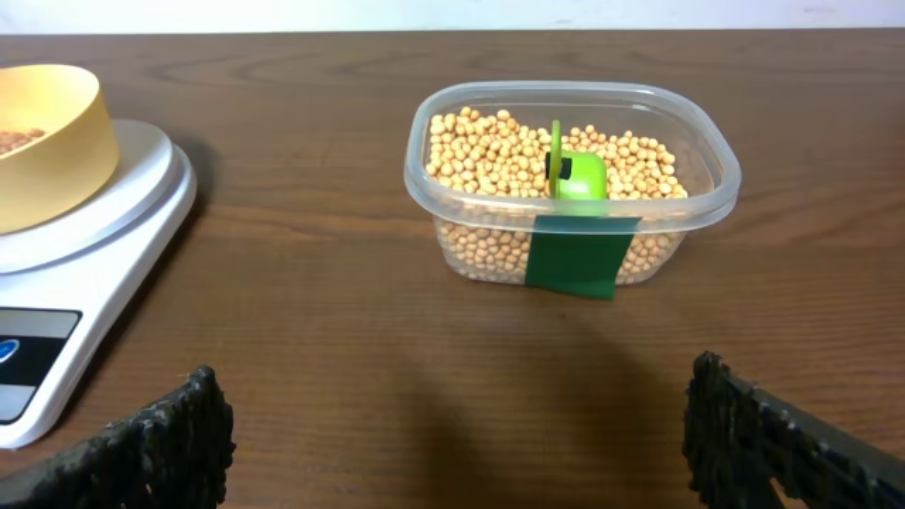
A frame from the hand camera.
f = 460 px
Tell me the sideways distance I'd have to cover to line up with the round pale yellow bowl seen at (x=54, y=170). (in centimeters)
20.1 cm to the left
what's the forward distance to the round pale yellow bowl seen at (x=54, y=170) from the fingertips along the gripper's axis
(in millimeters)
154 mm
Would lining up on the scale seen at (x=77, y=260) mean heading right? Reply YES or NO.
NO
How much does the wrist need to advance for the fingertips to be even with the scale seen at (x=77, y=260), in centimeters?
15.1 cm
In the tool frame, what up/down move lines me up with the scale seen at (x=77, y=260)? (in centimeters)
3.7 cm down
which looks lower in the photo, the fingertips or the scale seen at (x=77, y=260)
the fingertips
